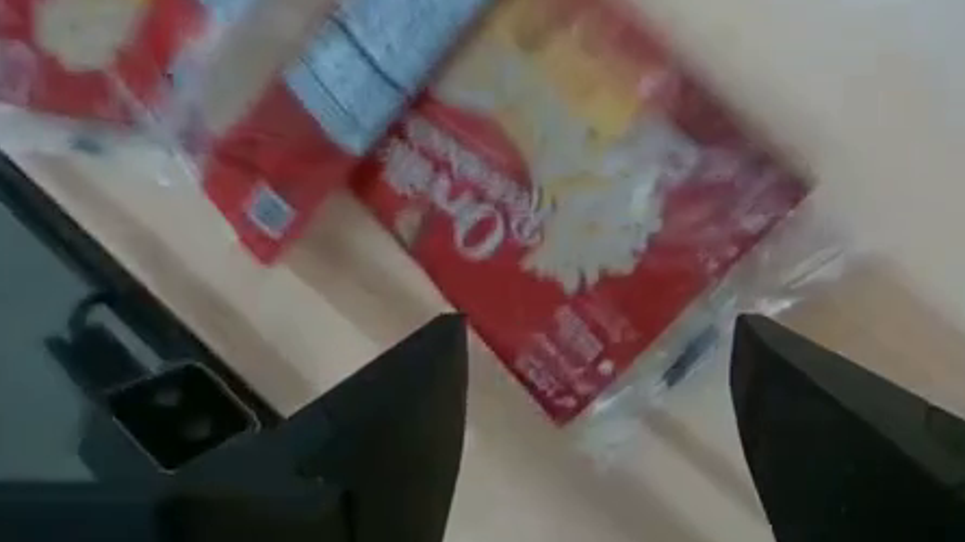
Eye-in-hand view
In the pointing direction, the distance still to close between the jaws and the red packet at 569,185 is 11.4 cm.
